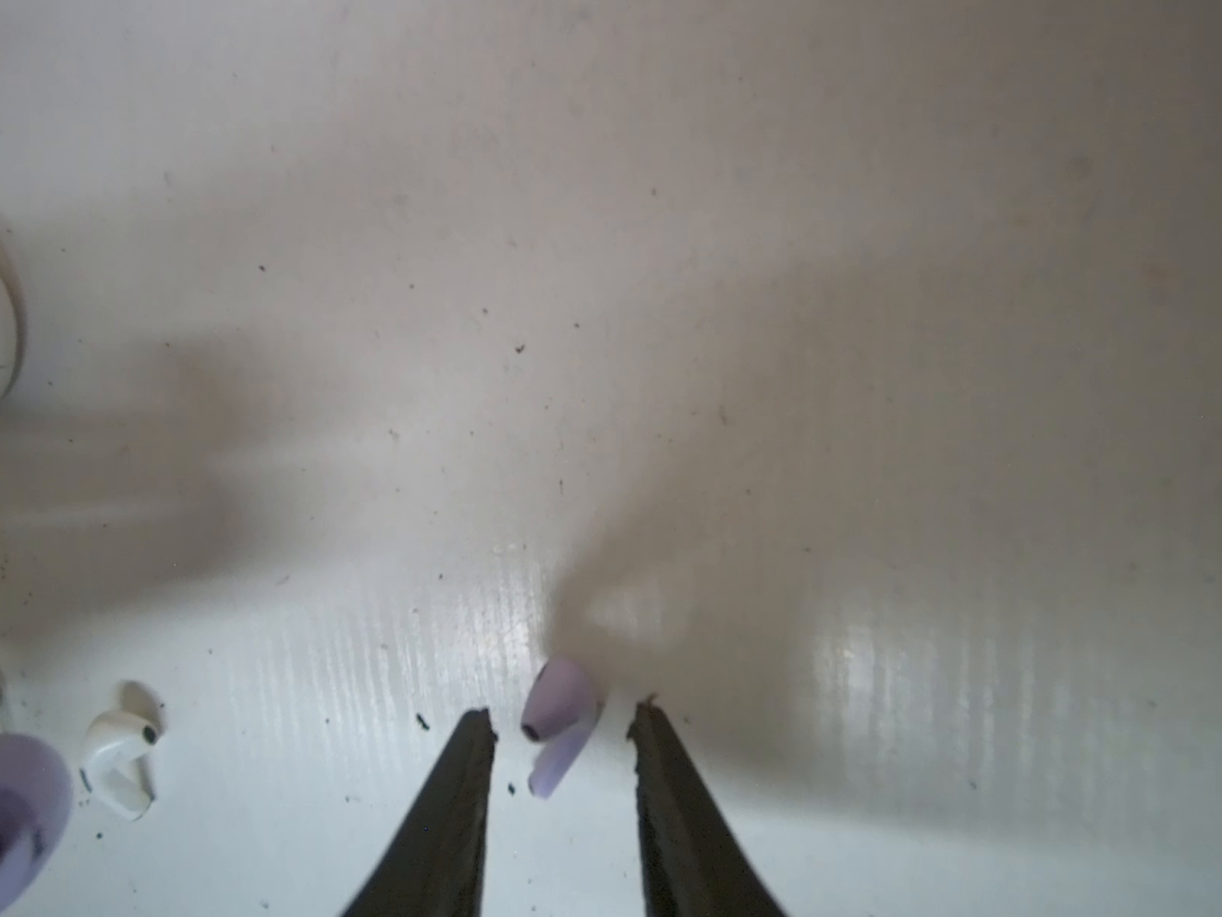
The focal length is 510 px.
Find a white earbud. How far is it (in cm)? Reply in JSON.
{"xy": [123, 737], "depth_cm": 13.7}
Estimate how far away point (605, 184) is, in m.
0.098
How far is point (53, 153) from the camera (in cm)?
13.1
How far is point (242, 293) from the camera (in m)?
0.120
